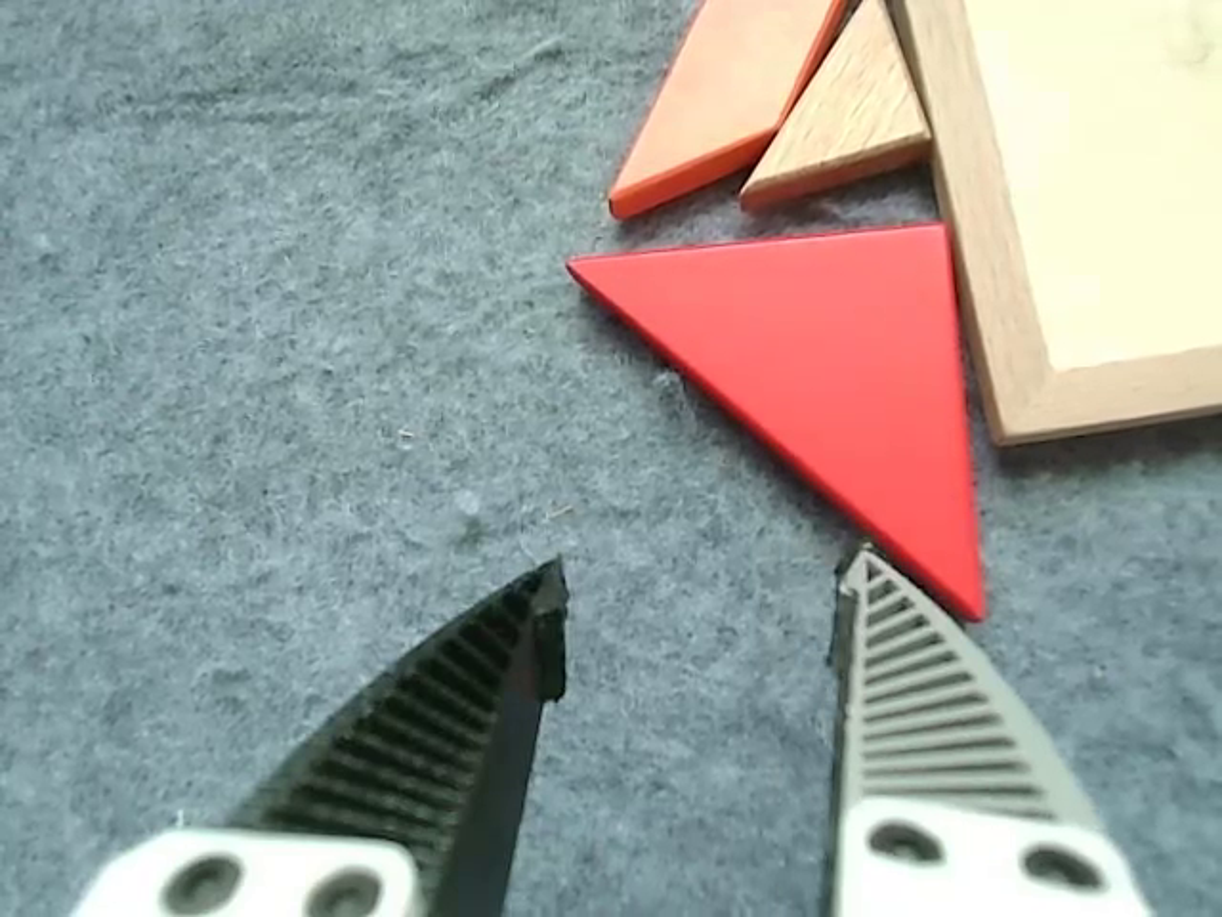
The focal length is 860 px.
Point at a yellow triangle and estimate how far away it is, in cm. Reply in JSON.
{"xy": [854, 125], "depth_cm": 15.4}
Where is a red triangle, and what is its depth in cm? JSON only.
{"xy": [821, 335], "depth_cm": 14.8}
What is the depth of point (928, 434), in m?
0.141
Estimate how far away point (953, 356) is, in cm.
14.3
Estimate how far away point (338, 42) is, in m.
0.191
